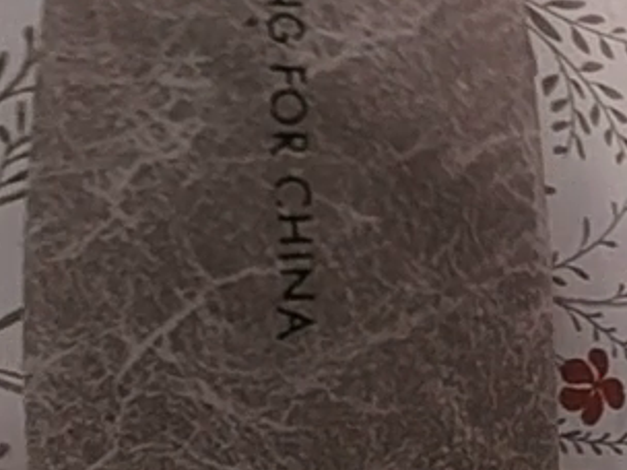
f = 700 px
Determine whether the point at x=535, y=347 is located at a distance greater than 15cm from the camera. Reply YES or NO.
Answer: NO.
Which object, the point at x=592, y=388 or the point at x=205, y=93, has more distance to the camera?
Answer: The point at x=592, y=388.
Out of the point at x=163, y=285 and the point at x=3, y=165, which one is the farther away?
Answer: The point at x=3, y=165.
